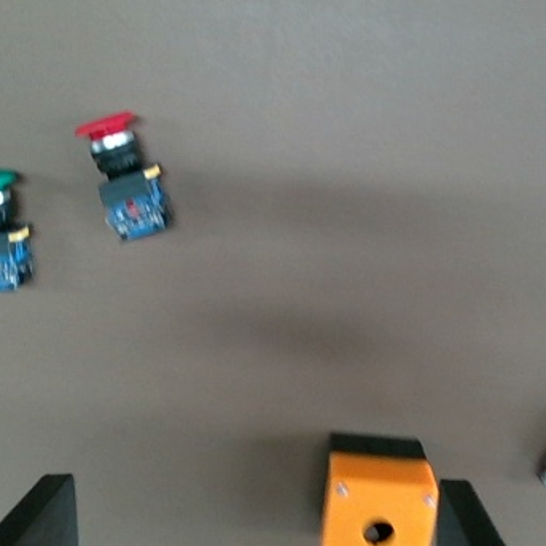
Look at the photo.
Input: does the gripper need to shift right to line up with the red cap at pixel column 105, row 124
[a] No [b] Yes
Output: [a] No
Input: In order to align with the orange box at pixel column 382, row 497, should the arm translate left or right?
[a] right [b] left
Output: [a] right
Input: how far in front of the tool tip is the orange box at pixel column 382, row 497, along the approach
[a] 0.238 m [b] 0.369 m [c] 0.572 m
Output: [a] 0.238 m
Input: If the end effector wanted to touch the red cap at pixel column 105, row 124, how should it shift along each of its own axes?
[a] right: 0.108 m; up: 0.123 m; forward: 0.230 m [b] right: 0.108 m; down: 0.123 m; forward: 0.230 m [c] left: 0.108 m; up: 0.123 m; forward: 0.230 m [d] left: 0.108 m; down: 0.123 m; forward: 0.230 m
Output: [c] left: 0.108 m; up: 0.123 m; forward: 0.230 m
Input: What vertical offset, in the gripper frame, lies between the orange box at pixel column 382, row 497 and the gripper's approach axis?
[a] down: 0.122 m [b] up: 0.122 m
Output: [a] down: 0.122 m
